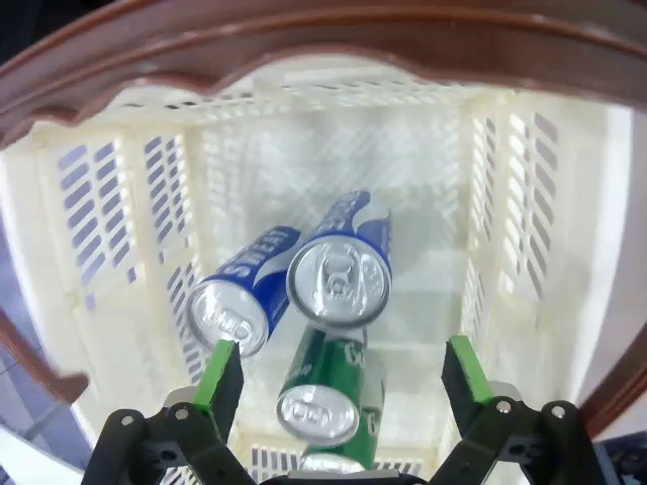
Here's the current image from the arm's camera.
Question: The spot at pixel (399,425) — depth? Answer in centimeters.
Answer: 35.7 centimeters

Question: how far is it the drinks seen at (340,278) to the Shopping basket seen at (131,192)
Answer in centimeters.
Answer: 15.3 centimeters

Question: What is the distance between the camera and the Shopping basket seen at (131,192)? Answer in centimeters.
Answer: 22.1 centimeters

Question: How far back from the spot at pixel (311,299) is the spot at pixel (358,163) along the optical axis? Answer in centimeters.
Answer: 10.1 centimeters

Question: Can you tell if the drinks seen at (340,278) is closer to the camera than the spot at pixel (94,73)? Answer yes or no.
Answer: no

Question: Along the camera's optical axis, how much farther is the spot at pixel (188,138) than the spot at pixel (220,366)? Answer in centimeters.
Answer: 17.1 centimeters

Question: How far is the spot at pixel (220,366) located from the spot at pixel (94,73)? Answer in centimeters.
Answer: 10.5 centimeters

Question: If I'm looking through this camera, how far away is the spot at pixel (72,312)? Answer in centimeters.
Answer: 16.6 centimeters

